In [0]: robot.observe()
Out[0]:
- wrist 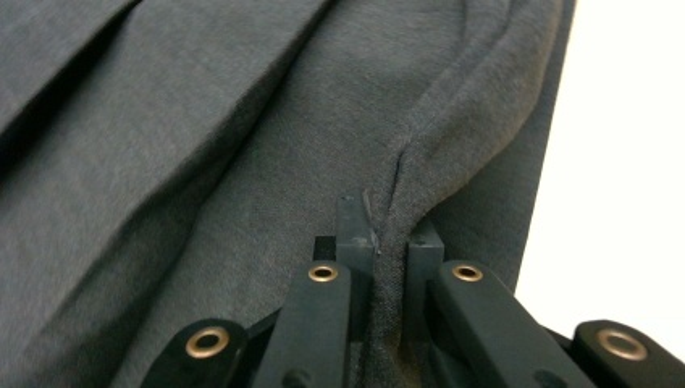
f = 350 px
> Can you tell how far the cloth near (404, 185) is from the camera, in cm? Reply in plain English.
About 9 centimetres.
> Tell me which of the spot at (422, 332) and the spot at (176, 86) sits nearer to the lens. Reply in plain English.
The spot at (422, 332).
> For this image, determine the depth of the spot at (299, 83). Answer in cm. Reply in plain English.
Its depth is about 15 centimetres.
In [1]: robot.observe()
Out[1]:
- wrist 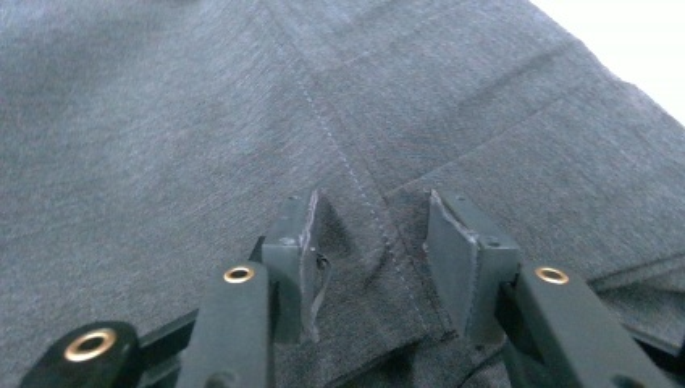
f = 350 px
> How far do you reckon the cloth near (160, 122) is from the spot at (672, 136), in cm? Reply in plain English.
Roughly 19 centimetres in a straight line.
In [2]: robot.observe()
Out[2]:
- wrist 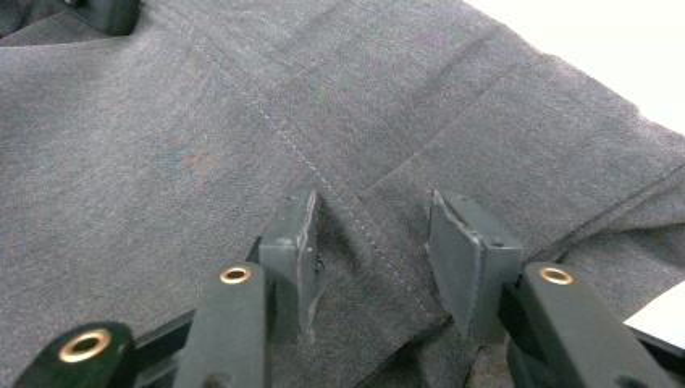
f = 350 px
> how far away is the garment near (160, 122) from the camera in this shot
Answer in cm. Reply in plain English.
16 centimetres or so.
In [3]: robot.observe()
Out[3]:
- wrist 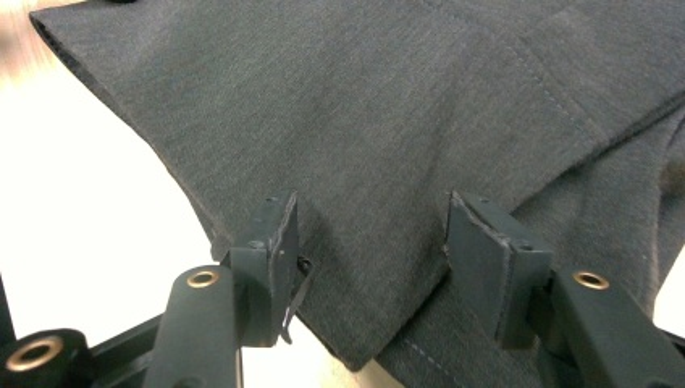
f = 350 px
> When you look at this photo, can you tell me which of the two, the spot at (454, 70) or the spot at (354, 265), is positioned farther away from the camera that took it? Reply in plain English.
Farther: the spot at (454, 70)
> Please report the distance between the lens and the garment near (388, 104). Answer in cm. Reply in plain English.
I'd estimate 13 centimetres.
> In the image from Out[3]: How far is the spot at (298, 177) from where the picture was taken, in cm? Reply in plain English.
12 centimetres.
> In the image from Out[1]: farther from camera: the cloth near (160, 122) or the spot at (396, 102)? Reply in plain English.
The cloth near (160, 122) lies farther out.
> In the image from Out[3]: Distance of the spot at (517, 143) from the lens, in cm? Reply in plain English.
12 centimetres or so.
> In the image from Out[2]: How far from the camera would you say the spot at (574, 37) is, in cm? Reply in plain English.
17 centimetres, roughly.
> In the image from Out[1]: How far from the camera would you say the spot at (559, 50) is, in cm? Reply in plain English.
I'd estimate 13 centimetres.
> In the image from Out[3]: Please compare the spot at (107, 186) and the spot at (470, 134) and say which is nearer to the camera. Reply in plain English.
The spot at (470, 134) is closest.
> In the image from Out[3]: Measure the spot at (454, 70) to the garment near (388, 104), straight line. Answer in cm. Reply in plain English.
3 centimetres
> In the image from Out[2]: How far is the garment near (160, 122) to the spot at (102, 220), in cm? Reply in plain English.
5 centimetres
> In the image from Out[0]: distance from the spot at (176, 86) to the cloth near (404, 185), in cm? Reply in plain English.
It comes to 12 centimetres.
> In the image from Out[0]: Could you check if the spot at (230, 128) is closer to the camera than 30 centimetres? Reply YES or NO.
YES
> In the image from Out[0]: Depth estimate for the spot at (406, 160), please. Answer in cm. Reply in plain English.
Looks like 9 centimetres.
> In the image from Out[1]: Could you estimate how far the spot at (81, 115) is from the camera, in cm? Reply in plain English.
The camera is 17 centimetres from the spot at (81, 115).
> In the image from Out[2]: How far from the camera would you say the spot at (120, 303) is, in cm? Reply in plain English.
11 centimetres, roughly.
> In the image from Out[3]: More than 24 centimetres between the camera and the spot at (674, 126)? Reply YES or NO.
NO
